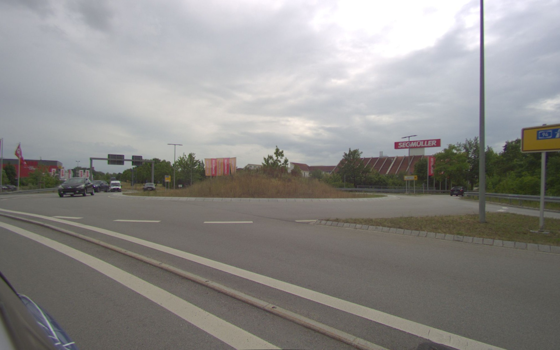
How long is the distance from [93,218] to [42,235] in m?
2.92

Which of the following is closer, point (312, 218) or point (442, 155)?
point (312, 218)

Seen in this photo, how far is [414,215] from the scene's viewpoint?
38.9ft

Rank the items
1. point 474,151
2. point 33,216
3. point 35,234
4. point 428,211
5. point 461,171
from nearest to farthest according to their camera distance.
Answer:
point 35,234 < point 33,216 < point 428,211 < point 461,171 < point 474,151

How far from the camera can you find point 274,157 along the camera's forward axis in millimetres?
63218

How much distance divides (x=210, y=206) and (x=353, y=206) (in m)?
7.38

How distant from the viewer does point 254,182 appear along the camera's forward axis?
2321 cm

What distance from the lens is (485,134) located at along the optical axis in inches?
357

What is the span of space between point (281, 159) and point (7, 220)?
5341cm

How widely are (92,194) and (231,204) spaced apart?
16.8 m

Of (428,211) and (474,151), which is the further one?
(474,151)

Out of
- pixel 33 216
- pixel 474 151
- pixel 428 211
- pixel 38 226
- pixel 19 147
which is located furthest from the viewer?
pixel 474 151

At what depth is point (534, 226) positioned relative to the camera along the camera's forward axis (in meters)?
9.11

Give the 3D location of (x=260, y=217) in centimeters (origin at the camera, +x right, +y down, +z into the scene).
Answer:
(-56, 155, 1061)

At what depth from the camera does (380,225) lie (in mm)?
8294

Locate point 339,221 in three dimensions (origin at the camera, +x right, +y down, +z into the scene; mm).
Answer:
(2143, 1559, 9800)

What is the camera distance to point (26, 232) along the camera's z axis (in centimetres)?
756

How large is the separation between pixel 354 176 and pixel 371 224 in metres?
54.4

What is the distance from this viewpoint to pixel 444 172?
2289 inches

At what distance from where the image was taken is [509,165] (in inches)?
1984

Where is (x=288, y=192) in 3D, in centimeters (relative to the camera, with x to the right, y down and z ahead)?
(96, 134, 2201)

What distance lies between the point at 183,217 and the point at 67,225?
344 centimetres

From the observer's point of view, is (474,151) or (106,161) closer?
(106,161)
